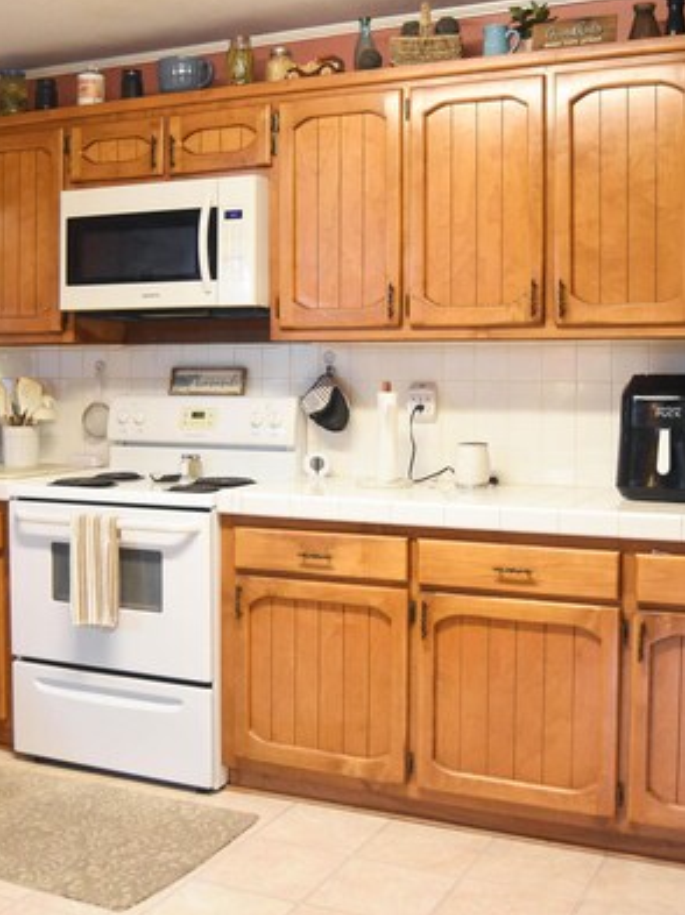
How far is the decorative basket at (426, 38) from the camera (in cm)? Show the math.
Edge pixels: (389, 44), (463, 44)
Actual size ≈ 22.0 cm
Size in pixels = 463 - 389 = 74 px
Focal length ≈ 1120 px
Distance = focal length * actual size / size in pixels = 1120 * 22.0 / 74 = 333.0 cm
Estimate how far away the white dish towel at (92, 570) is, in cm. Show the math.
Edge pixels: (95, 512), (95, 627)
Actual size ≈ 35.0 cm
Size in pixels = 627 - 512 = 115 px
Distance = focal length * actual size / size in pixels = 1120 * 35.0 / 115 = 340.9 cm
